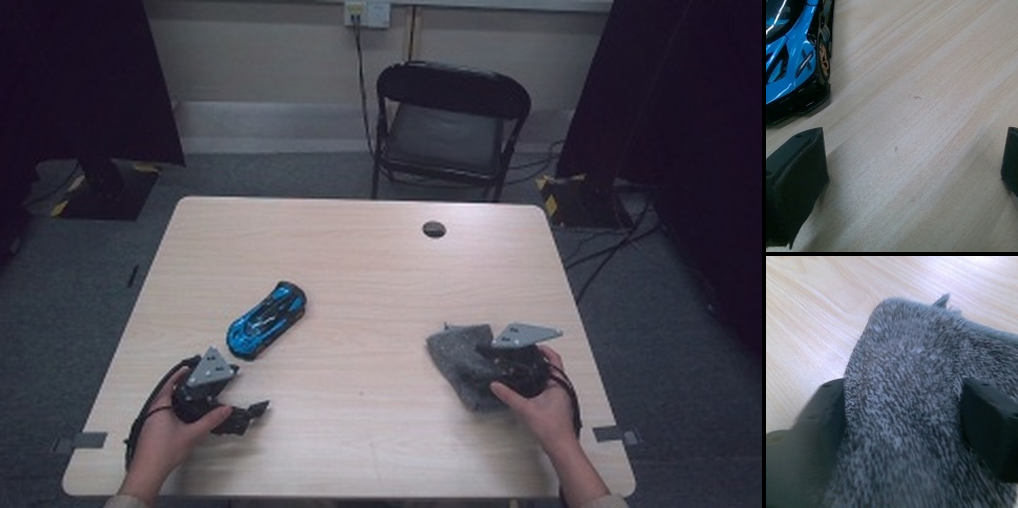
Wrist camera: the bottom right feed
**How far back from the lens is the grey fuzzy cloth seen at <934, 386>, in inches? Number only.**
4.0

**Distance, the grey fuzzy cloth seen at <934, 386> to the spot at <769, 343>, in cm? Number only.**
12.7

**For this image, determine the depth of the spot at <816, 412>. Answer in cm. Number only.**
7.2

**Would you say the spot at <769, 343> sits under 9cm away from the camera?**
no

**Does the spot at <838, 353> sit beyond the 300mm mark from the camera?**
no

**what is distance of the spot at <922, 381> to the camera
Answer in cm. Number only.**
10.3

